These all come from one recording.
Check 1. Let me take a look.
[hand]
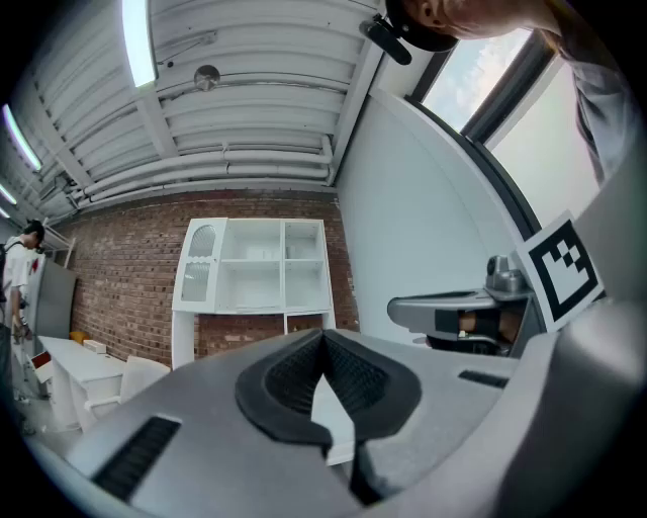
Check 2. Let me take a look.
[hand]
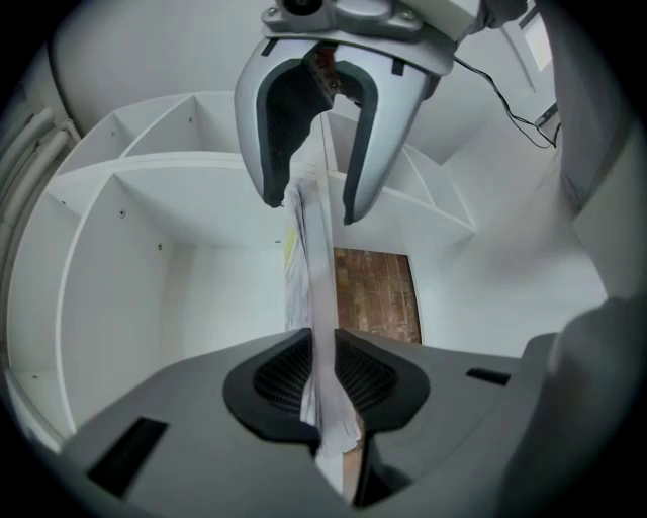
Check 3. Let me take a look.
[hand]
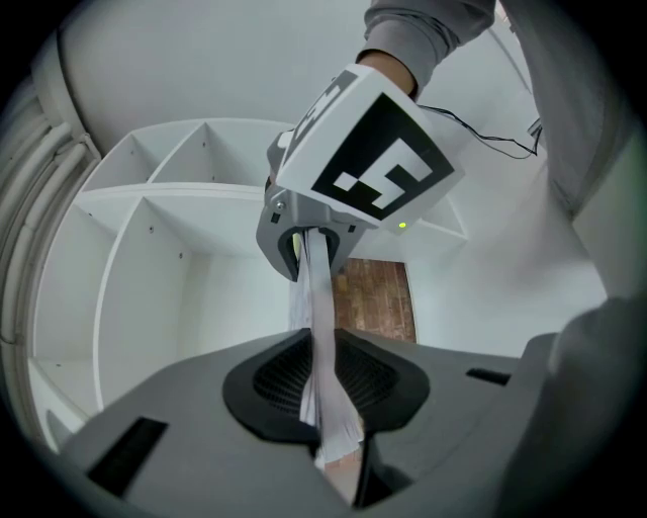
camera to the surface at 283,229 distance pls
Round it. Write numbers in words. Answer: five inches
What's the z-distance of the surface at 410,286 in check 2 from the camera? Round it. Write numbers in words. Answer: twenty-three inches
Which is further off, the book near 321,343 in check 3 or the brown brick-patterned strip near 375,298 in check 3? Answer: the brown brick-patterned strip
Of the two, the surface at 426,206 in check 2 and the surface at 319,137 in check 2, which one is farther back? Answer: the surface at 426,206 in check 2
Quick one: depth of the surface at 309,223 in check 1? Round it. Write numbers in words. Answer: forty-four inches
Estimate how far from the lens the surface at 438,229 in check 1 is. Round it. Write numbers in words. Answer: twenty-four inches
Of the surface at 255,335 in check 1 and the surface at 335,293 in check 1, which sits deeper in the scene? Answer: the surface at 335,293 in check 1
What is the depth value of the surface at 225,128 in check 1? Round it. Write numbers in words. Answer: forty-two inches
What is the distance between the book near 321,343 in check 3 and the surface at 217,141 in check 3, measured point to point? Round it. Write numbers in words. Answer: twenty-two inches
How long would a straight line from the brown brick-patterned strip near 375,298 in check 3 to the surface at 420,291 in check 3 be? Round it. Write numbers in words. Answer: seven inches
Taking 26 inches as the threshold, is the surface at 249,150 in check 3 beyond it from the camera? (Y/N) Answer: N
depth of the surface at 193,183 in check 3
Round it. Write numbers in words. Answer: eight inches
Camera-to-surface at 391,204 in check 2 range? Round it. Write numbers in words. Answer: ten inches
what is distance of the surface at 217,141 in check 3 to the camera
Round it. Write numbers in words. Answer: thirteen inches
